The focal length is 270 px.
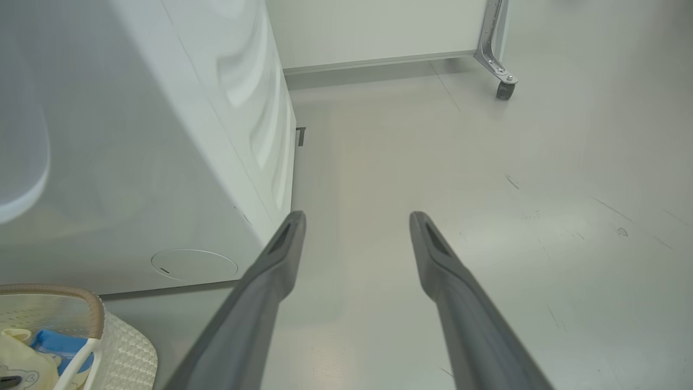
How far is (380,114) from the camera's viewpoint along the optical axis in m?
0.77

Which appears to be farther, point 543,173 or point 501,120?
point 501,120

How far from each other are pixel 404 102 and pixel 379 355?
0.70 m

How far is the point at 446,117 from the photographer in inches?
29.16

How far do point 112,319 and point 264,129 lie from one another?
329 mm

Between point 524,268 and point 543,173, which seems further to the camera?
point 543,173

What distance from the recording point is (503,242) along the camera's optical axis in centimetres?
47.8

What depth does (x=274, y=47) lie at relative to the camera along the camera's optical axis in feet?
1.94

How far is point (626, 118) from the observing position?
681 millimetres

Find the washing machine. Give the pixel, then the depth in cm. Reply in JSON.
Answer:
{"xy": [136, 136], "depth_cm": 21.7}

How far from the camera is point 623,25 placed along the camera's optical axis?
1.11 metres

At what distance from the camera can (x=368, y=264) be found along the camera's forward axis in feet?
1.55

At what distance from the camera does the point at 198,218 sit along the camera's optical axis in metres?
0.30

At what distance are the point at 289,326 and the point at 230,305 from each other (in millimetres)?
379

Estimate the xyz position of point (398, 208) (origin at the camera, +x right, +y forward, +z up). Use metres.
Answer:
(0.108, 0.548, 0.009)

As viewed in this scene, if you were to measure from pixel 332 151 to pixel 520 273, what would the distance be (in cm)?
48.4

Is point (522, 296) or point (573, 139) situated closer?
point (522, 296)

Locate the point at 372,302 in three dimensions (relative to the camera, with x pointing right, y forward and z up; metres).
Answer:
(0.042, 0.427, -0.146)
